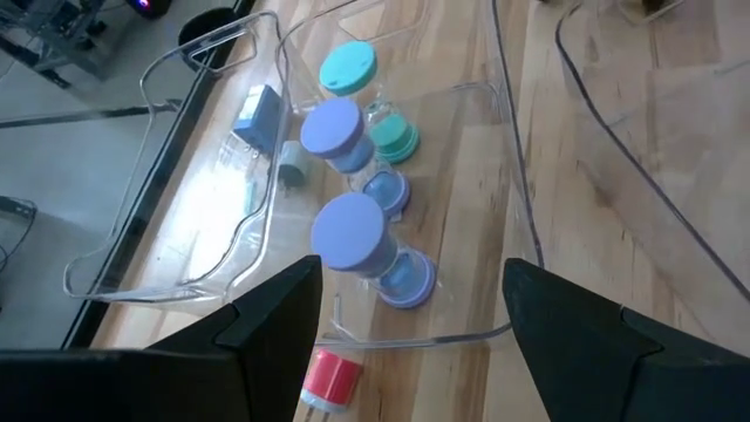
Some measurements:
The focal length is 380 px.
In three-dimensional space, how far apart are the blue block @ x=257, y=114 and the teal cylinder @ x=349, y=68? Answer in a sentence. From the blue block @ x=257, y=114 to the teal cylinder @ x=349, y=68 it is 15.4 cm.
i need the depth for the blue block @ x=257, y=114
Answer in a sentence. The blue block @ x=257, y=114 appears at a camera distance of 38.1 cm.
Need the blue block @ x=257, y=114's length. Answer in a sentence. Taking its longest dimension, the blue block @ x=257, y=114 measures about 6.0 cm.
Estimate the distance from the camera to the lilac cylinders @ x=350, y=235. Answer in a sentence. Along the camera's viewing axis, the lilac cylinders @ x=350, y=235 are 20.2 cm out.
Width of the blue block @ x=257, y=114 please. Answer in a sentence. A gripper closing on the blue block @ x=257, y=114 needs an opening of about 3.9 cm.
